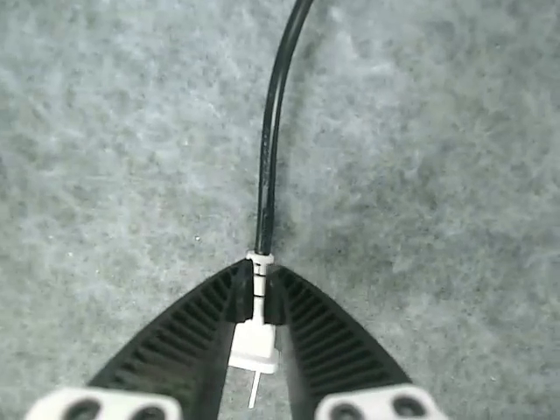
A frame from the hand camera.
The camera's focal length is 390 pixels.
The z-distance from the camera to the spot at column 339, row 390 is 3.2 in.
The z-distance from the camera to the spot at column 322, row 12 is 4.8 in.
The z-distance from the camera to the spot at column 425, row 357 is 5.8 in.
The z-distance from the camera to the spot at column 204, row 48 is 4.8 in.
